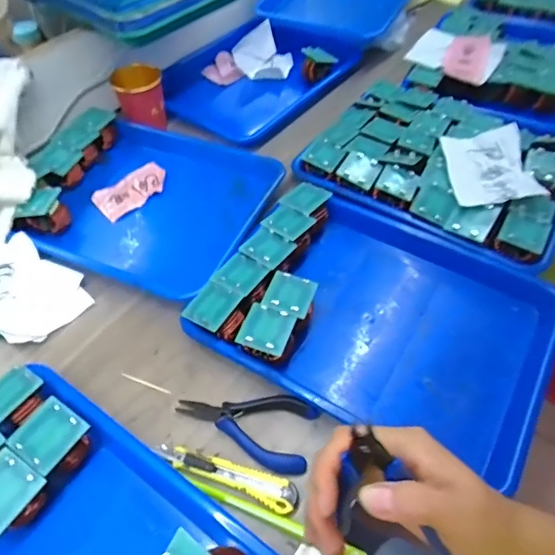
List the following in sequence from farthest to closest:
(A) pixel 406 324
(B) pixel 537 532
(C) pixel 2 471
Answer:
(A) pixel 406 324 > (C) pixel 2 471 > (B) pixel 537 532

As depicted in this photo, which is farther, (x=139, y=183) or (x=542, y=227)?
(x=139, y=183)

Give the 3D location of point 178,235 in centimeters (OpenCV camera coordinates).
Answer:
(-12.2, -5.2, 55.0)

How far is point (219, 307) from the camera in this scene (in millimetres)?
428

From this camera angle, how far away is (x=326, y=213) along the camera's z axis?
53.9cm

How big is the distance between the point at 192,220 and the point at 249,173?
0.333 ft

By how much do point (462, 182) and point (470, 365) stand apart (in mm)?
276

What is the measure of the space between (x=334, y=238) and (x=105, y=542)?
380mm

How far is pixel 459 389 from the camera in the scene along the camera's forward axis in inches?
16.99

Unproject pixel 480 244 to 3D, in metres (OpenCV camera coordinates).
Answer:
(0.228, -0.037, 0.503)

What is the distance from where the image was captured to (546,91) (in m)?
0.834

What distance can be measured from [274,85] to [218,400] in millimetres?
629

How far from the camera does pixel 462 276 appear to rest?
504 millimetres

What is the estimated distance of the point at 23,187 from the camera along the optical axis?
54.1cm

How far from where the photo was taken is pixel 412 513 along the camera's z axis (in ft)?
0.657

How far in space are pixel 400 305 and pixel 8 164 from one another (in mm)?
507

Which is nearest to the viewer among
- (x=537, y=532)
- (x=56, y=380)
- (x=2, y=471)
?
(x=537, y=532)

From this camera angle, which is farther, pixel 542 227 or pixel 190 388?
pixel 542 227

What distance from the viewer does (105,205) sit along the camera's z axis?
1.969ft

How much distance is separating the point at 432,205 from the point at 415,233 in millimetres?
48

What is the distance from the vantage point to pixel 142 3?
556mm

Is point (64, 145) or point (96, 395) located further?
point (64, 145)

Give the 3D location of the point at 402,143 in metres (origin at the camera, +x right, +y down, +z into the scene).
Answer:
(0.171, -0.183, 0.611)
